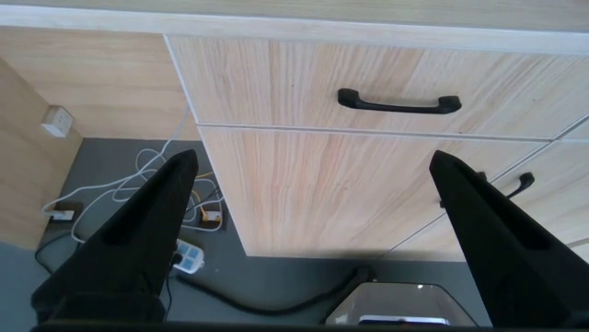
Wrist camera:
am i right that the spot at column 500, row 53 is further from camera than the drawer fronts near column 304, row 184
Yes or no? no
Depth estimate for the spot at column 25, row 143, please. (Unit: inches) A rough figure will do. 35 in
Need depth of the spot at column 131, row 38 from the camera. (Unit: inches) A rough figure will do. 30 in
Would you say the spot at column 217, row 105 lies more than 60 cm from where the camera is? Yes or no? no
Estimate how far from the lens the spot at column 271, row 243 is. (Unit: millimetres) 807 mm
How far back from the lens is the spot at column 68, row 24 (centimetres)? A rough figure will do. 24 cm
